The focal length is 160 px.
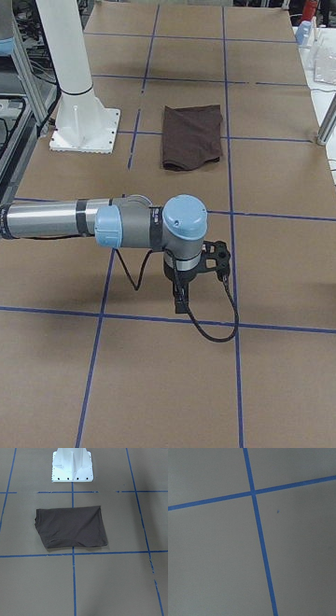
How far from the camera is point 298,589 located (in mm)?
362

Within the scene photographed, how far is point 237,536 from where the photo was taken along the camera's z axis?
1.205ft

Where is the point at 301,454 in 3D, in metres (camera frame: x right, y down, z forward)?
(0.113, -0.176, 0.372)

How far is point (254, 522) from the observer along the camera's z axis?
0.368 metres

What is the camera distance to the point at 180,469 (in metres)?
0.374

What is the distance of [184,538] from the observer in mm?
369

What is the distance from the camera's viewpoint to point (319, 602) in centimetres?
36.1

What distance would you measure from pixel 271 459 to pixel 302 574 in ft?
0.886

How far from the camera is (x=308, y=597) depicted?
0.361 metres

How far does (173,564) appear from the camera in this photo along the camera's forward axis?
368 millimetres

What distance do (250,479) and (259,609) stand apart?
0.293m

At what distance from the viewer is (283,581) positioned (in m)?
0.363

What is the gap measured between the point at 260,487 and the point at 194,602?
0.300 metres

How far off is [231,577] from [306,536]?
0.629 feet

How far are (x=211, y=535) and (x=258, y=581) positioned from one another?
0.148 metres

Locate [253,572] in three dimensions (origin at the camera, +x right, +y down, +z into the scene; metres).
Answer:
(0.004, 0.091, 0.365)

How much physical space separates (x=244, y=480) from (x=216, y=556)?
0.185 metres

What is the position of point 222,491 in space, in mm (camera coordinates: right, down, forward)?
(-68, -91, 371)
